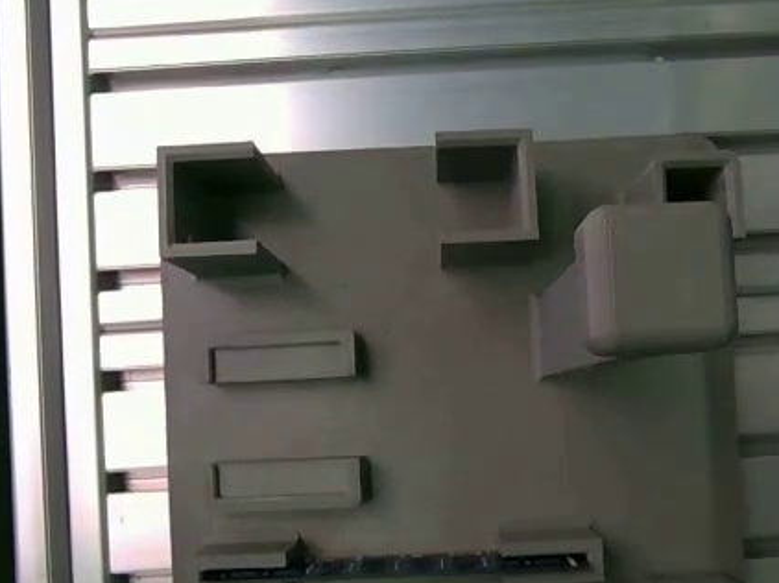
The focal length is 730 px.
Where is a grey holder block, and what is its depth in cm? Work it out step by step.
Position in the image: (207, 183)
Opposite edges: (218, 145), (223, 276)
Size in the image = √((223 − 218)² + (276 − 145)²) = 131 px
True size ≈ 4.6 cm
Distance from the camera = focal length × true size ÷ size in the image = 730 × 4.6 ÷ 131 = 25.6 cm
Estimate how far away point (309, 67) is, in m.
0.291
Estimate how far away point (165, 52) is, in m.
0.290
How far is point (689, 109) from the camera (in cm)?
28.7
